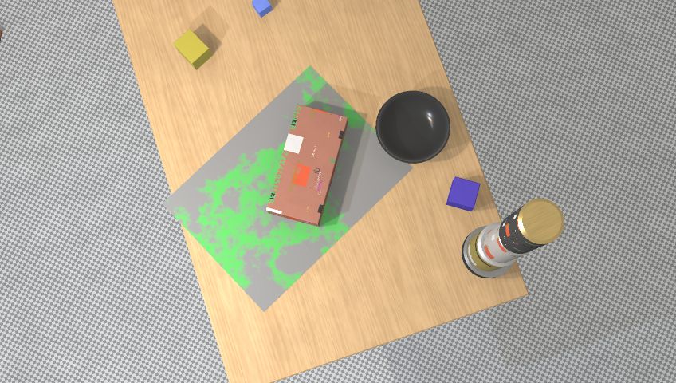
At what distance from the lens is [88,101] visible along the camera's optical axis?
2.196m

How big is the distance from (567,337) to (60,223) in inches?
53.68

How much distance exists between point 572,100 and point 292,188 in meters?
1.123

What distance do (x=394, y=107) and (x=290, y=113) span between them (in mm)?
180

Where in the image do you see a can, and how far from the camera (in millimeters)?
[532,226], 923 millimeters

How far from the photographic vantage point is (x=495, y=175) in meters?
2.137

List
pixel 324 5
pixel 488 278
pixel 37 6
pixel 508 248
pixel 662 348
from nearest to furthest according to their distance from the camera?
pixel 508 248 < pixel 488 278 < pixel 324 5 < pixel 662 348 < pixel 37 6

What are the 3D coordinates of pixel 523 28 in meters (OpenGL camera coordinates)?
(0.507, 0.446, -2.203)

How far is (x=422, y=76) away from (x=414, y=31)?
8.2cm

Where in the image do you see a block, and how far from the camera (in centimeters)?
[193,49], 137.3 centimeters

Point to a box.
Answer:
(308, 165)

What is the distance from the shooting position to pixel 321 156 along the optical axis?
1334 mm

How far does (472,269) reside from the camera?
130.7 centimetres

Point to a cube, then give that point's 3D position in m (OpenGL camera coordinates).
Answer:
[463,194], at (0.205, -0.005, -1.317)

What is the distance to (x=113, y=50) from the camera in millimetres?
2219

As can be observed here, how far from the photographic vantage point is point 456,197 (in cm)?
131.6

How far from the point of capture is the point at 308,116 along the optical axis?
134.6 centimetres

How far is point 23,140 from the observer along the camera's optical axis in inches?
85.92

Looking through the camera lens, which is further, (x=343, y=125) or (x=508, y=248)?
(x=343, y=125)

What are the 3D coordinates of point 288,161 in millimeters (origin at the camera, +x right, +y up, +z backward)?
(-81, 50, -1334)

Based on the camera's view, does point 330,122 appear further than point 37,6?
No
